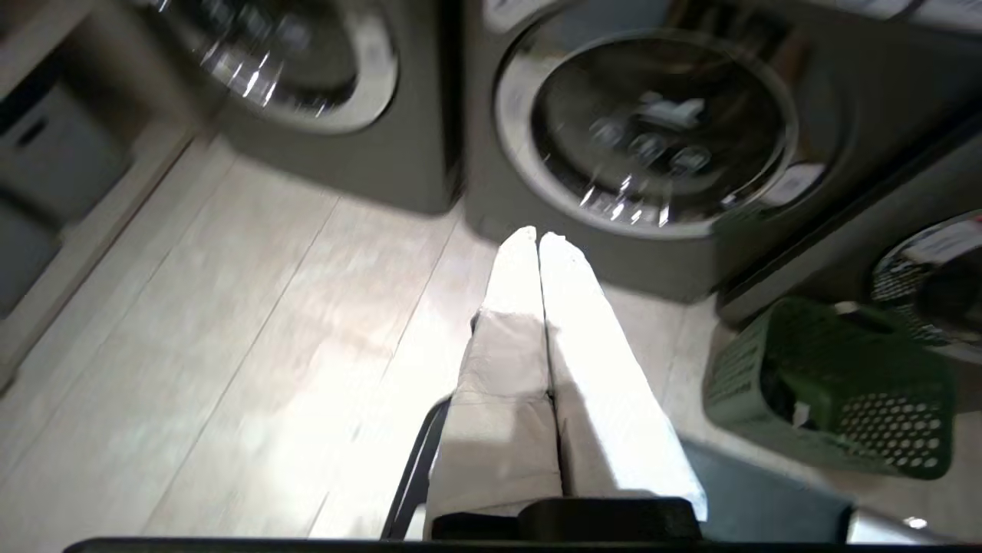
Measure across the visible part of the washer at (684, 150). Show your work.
Real span ~ 71.8 cm
Edge pixels: (466, 150), (901, 150)
Span in pixels = 901 - 466 = 435 px
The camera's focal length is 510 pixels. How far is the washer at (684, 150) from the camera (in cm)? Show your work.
Distance = focal length * real span / span in pixels = 510 * 71.8 / 435 = 84.2 cm
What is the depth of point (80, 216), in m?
1.262
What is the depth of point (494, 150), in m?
0.994
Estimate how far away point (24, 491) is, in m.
1.064
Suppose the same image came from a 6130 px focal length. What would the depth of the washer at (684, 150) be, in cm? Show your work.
Distance = focal length * real span / span in pixels = 6130 * 71.8 / 435 = 1011.8 cm
